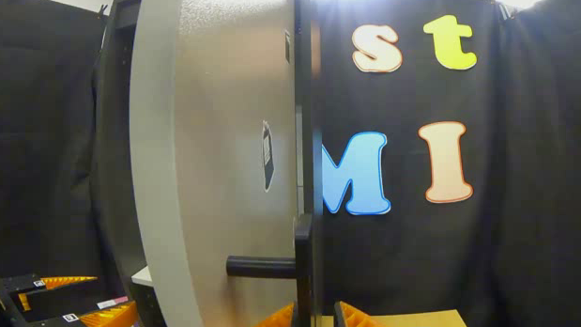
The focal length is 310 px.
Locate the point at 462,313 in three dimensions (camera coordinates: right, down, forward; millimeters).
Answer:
(554, 558, 748)

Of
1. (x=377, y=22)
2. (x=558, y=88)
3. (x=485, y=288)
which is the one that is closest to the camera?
(x=558, y=88)

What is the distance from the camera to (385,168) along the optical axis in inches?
34.32

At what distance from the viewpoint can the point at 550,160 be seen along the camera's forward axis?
0.62m

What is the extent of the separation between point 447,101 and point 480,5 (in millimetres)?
607

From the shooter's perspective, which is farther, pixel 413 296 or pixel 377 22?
pixel 377 22

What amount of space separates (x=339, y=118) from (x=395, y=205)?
13.77 inches

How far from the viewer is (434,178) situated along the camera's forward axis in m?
0.84

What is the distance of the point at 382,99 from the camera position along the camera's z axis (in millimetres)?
929

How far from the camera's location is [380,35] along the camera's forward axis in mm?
990

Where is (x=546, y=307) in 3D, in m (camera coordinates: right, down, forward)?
(0.689, 0.447, 0.491)

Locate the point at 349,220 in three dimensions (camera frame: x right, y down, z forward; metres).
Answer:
(0.171, 0.188, 0.850)

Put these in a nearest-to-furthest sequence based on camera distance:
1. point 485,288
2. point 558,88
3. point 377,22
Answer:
point 558,88, point 485,288, point 377,22

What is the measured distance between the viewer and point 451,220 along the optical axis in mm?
805

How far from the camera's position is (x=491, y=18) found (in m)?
0.90

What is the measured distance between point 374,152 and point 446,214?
1.020 ft

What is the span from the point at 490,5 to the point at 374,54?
2.142 feet

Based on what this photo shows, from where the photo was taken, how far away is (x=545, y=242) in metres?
0.58

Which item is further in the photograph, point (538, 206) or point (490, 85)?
point (490, 85)

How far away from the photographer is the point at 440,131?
870mm

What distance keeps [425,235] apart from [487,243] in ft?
0.73

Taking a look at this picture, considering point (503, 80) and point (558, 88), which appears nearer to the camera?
point (558, 88)

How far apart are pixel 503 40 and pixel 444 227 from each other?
33.25 inches
